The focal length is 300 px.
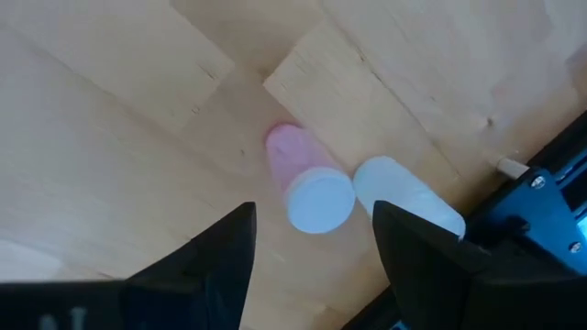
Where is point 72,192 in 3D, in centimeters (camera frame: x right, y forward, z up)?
(-11.3, 15.0, -1.5)

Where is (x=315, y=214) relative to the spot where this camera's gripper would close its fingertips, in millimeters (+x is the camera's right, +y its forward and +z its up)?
(-2, 6, -1)

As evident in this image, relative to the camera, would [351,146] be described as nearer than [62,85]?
No

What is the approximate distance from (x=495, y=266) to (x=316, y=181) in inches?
2.44

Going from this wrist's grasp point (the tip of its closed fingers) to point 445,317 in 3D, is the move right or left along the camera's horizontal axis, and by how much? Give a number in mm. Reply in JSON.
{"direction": "right", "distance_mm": 25}

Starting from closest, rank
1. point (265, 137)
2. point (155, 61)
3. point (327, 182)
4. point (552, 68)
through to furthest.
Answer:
point (327, 182) → point (155, 61) → point (265, 137) → point (552, 68)

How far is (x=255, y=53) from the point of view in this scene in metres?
0.141

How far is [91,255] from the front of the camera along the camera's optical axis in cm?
16.9

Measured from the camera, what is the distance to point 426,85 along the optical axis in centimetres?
17.1

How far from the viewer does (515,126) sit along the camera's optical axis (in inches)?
7.99

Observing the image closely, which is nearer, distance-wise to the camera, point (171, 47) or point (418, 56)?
point (171, 47)

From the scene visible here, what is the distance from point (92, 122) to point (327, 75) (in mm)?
116

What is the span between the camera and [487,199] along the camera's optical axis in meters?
0.213

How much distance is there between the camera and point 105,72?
130 millimetres

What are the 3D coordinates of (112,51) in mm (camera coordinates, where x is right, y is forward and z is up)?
(-78, 127, 48)

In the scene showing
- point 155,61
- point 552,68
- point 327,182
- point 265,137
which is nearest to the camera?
point 327,182

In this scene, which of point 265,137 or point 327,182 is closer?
point 327,182

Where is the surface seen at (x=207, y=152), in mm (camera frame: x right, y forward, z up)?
(-45, 158, 6)

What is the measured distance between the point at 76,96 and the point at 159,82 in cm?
3.6

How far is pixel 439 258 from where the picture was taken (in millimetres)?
69

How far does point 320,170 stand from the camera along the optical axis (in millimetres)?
114

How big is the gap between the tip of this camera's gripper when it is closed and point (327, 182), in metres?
0.012

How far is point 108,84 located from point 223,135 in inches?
2.19

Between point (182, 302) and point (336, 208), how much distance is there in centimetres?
7.8

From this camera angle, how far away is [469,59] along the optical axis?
0.558 ft

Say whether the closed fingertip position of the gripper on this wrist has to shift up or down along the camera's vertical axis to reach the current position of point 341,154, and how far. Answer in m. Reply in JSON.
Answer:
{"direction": "up", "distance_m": 0.024}
